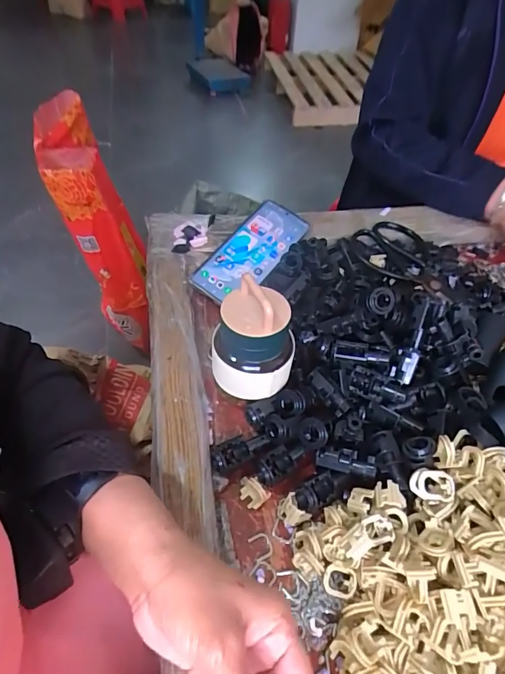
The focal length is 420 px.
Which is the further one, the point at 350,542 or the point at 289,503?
the point at 289,503

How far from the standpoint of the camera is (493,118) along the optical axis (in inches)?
22.70

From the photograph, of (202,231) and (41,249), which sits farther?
(41,249)

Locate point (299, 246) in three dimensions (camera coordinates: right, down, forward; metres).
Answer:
(0.057, -0.111, 0.513)

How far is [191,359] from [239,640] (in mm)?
270

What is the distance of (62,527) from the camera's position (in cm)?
25.4

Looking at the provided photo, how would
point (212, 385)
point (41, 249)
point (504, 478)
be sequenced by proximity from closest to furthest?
point (504, 478), point (212, 385), point (41, 249)

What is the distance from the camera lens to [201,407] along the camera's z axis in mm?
404

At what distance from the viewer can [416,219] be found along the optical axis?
1.908 ft

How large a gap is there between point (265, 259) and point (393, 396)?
9.39 inches

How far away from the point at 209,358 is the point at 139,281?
2.178 feet

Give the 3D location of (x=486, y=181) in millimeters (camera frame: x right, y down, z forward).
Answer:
(312, -207, 554)

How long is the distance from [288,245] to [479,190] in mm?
279

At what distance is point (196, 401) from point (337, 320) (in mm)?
163

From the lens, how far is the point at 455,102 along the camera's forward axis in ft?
1.936

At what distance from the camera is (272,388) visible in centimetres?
39.6

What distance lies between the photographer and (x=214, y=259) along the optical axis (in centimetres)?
52.0

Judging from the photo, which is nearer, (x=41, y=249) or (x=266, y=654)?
(x=266, y=654)

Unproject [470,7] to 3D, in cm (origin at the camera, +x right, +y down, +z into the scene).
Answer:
(27.6, -41.7, 52.7)

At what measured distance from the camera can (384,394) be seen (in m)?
0.378

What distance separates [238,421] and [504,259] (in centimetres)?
45.3

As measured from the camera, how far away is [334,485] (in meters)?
0.359

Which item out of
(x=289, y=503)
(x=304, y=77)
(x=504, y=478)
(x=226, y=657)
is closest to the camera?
(x=226, y=657)
